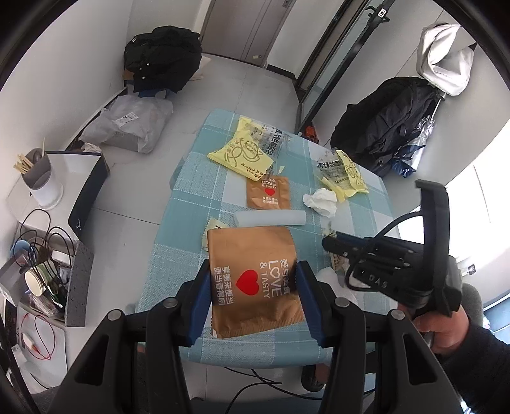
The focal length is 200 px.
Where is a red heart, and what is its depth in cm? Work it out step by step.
Location: (247, 283)
Edge pixels: (241, 274), (258, 291)
Span in pixels = √((258 - 241)² + (291 - 274)²) = 24 px
Real span ≈ 1.3 cm
Distance = focal length × real span / span in pixels = 200 × 1.3 / 24 = 10.8 cm
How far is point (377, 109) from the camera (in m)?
0.48
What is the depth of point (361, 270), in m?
0.16
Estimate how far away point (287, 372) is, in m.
0.50
